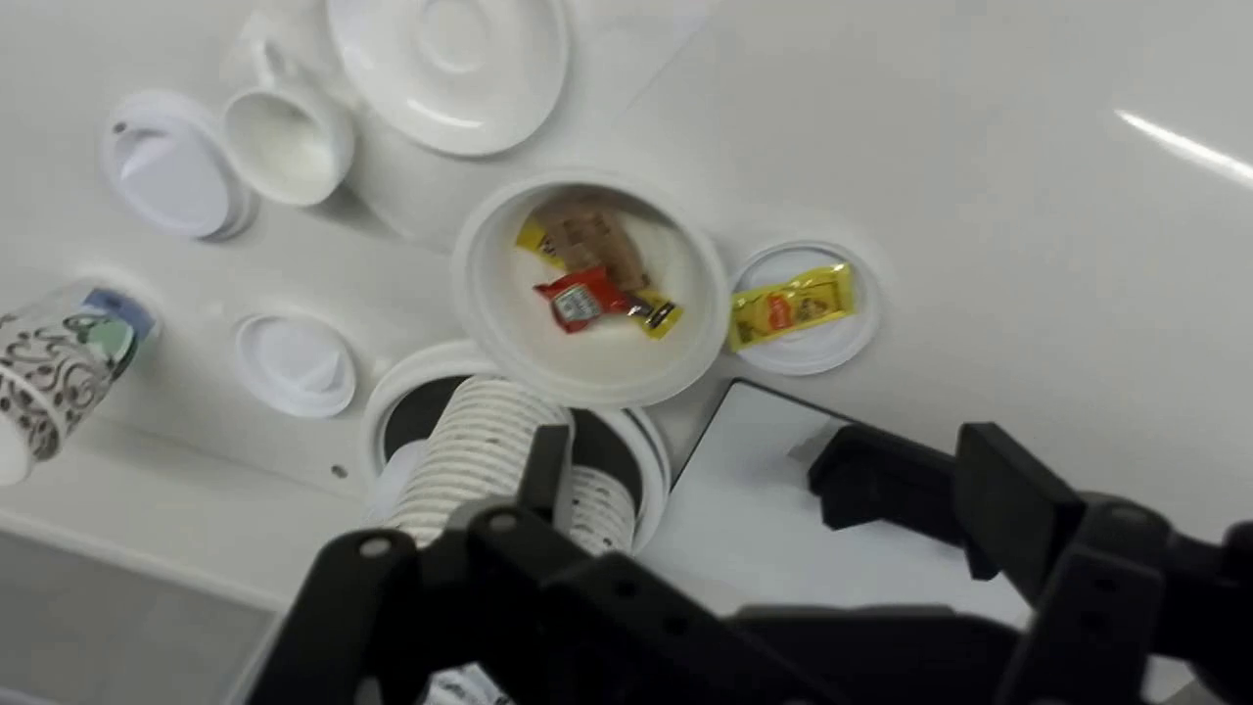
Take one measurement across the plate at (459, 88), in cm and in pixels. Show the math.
Real span ≈ 11.3 cm
Edges: (348, 78), (566, 78)
Span in the image = 566 - 348 = 218 px
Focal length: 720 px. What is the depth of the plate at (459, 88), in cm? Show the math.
Depth = focal length * real span / span in the image = 720 * 11.3 / 218 = 37.3 cm
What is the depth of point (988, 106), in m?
0.37
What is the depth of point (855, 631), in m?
0.09
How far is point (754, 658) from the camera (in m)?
0.08
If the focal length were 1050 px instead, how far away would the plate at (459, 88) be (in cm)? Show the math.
Depth = focal length * real span / span in the image = 1050 * 11.3 / 218 = 54.4 cm
